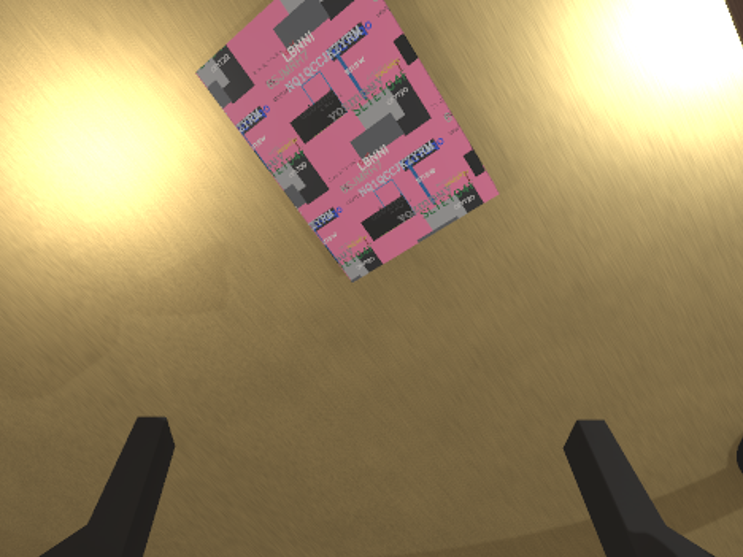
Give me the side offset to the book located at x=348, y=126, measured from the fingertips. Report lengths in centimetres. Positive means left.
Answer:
0.2
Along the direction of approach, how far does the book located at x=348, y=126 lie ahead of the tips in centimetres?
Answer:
24.7
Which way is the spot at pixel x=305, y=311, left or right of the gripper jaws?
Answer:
left
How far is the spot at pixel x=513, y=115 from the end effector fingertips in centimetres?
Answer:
27.4
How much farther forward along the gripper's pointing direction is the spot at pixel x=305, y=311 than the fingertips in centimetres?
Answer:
24.2
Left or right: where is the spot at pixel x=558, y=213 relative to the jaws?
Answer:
right
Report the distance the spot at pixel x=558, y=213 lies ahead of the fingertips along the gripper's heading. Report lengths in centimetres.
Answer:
23.4
